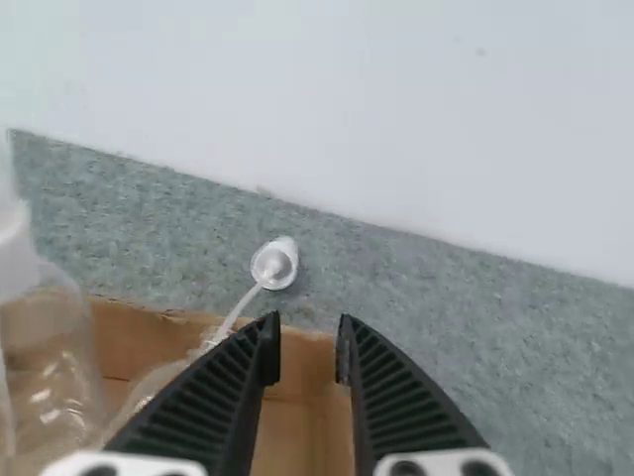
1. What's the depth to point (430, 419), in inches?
The z-distance from the camera to point (430, 419) is 4 inches.
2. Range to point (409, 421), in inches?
The depth at point (409, 421) is 4 inches.
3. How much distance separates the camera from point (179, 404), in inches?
From the viewpoint of this photo, point (179, 404) is 4 inches away.
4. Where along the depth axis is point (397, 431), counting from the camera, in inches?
The z-distance from the camera to point (397, 431) is 4 inches.
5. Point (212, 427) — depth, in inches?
The depth at point (212, 427) is 4 inches.
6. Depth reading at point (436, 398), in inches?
Point (436, 398) sits 4 inches from the camera.
